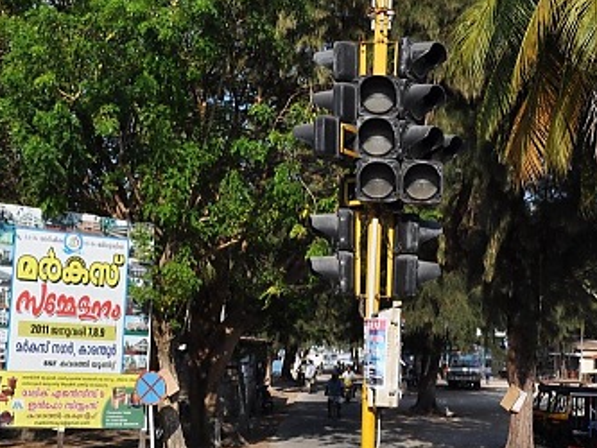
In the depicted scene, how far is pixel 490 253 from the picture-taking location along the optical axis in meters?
23.0

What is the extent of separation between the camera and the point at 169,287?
2190 centimetres

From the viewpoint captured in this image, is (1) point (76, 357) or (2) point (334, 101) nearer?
(2) point (334, 101)

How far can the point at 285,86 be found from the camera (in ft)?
81.1

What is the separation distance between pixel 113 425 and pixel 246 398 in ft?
45.4

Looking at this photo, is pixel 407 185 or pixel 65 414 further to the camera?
pixel 65 414

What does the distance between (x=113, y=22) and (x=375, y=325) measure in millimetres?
11734

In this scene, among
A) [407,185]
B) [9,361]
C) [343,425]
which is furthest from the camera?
[343,425]

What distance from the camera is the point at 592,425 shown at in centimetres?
2498

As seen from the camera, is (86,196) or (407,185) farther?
(86,196)

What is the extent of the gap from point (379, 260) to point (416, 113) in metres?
1.52

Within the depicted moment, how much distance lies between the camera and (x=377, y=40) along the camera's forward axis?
11.1 m

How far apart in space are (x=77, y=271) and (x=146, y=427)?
11.4 feet

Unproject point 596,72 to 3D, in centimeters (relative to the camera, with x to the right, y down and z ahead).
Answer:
(502, -255, 1832)

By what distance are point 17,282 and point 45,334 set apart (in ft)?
3.72

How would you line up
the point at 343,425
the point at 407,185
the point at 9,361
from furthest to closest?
the point at 343,425 → the point at 9,361 → the point at 407,185

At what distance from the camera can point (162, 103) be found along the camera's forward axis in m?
21.5

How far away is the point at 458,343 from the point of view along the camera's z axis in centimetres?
3729

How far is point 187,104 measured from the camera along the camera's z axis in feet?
72.8

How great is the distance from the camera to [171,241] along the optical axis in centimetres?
2322

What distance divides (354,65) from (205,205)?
13.0 metres

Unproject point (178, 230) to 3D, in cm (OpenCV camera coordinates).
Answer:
(-242, 13, 2262)

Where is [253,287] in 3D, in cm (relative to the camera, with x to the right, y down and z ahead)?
(-98, 141, 2459)
